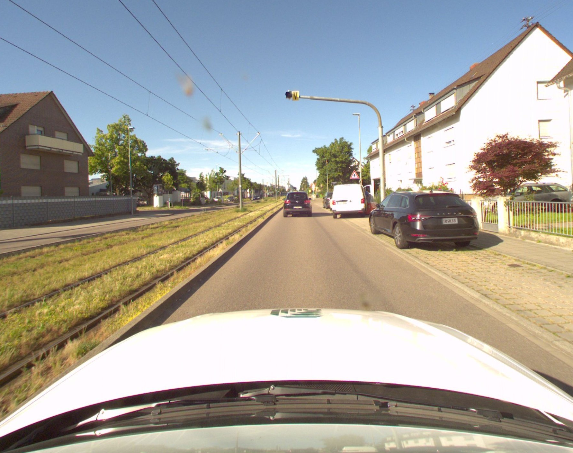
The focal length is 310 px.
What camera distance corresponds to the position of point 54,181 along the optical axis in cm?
3007

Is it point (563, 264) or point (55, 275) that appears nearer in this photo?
point (563, 264)

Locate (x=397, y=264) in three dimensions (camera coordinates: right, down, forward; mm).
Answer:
(2335, 766, 6629)

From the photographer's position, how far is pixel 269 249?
8497 millimetres

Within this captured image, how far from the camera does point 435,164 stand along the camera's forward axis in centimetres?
2632

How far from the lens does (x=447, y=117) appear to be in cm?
2353

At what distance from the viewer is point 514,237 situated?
862 cm

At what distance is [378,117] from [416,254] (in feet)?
24.8

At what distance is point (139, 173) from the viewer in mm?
47450

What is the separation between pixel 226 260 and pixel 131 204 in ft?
92.8

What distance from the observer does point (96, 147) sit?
43719 mm

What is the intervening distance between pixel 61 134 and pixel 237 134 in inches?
719

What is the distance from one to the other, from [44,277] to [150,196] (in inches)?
2133

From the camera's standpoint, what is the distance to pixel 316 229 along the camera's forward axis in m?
12.8

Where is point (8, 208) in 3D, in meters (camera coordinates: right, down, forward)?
(-16.50, -1.09, 18.86)

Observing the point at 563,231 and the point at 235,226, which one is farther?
the point at 235,226

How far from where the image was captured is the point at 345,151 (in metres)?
61.9

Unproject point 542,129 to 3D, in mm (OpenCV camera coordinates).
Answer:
(18397, -6859, 21365)

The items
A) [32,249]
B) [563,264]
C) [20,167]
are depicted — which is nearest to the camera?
[563,264]

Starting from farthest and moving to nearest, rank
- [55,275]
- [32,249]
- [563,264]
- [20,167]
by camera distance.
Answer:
1. [20,167]
2. [32,249]
3. [55,275]
4. [563,264]

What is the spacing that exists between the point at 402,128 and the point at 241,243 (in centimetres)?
3089

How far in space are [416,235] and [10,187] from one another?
31746 millimetres

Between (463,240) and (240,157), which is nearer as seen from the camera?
(463,240)
